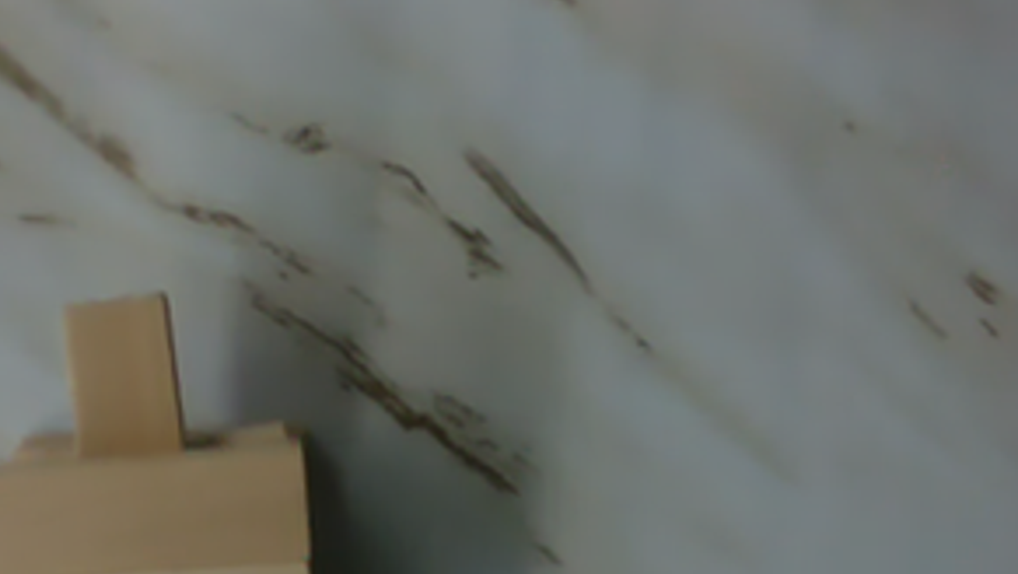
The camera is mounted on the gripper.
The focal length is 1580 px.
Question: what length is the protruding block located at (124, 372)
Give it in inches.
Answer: roughly 1.4 in

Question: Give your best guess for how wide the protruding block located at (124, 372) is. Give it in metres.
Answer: roughly 0.024 m

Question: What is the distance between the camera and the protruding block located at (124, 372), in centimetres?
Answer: roughly 36.8 cm

